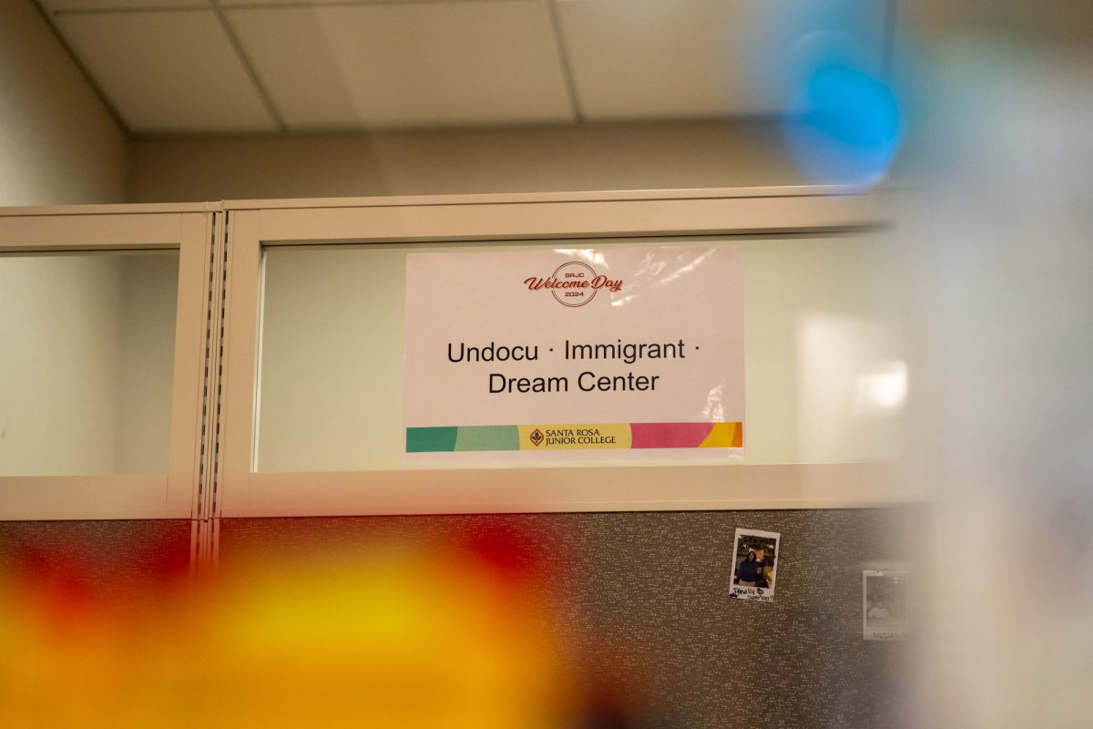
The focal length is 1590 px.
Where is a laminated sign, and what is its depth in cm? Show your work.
Position in the image: (575, 354)
Endpoints: (408, 361), (742, 348)
Apparent size = sqrt((742 - 408)**2 + (361 - 348)**2) = 334 px
Physical size ~ 41.8 cm
Distance = focal length * physical size / apparent size = 1590 * 41.8 / 334 = 199.0 cm
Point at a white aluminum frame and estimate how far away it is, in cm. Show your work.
Position in the image: (518, 482)
Endpoints: (229, 356), (890, 466)
Apparent size = sqrt((890 - 229)**2 + (466 - 356)**2) = 670 px
Physical size ~ 84.1 cm
Distance = focal length * physical size / apparent size = 1590 * 84.1 / 670 = 199.6 cm
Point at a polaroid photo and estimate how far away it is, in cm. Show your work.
Position in the image: (754, 565)
Endpoints: (750, 599), (758, 531)
Apparent size = sqrt((758 - 750)**2 + (599 - 531)**2) = 68 px
Physical size ~ 8.2 cm
Distance = focal length * physical size / apparent size = 1590 * 8.2 / 68 = 191.7 cm
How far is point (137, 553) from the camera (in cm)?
196.8
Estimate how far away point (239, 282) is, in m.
2.028
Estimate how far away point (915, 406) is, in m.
1.921
